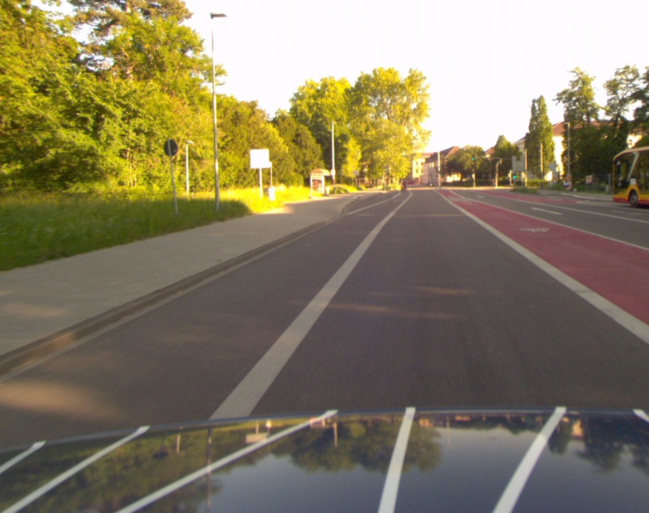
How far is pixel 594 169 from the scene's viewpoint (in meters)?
49.2

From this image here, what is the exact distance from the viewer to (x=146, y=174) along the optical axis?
105 feet

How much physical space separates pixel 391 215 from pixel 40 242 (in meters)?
13.8

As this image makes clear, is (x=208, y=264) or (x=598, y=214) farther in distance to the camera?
(x=598, y=214)

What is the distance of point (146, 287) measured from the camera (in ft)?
26.4

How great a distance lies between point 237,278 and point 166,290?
4.21 ft

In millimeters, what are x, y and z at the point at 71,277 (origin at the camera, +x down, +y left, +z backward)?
(275, 4330, -9120)

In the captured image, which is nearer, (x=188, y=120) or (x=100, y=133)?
(x=100, y=133)

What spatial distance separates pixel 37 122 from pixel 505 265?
113ft

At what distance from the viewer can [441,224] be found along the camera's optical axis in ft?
52.0

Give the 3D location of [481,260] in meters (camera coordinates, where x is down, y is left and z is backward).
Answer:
(0.10, -3.20, -8.64)

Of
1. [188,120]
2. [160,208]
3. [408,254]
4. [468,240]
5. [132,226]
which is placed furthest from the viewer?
[188,120]

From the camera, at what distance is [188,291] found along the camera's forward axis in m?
7.71

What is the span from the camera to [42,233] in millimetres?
11190

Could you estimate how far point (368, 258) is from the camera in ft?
32.2

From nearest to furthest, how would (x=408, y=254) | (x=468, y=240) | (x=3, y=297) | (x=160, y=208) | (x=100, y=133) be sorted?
(x=3, y=297), (x=408, y=254), (x=468, y=240), (x=160, y=208), (x=100, y=133)

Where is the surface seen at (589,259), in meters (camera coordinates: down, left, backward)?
(0.11, -5.22, -8.03)

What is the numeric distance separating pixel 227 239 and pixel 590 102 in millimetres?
59133

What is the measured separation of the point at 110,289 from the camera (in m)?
7.98

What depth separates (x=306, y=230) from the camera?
15.6 metres

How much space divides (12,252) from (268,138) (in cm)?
7229

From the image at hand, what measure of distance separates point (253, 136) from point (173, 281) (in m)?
72.7

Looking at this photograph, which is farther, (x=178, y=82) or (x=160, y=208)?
(x=178, y=82)
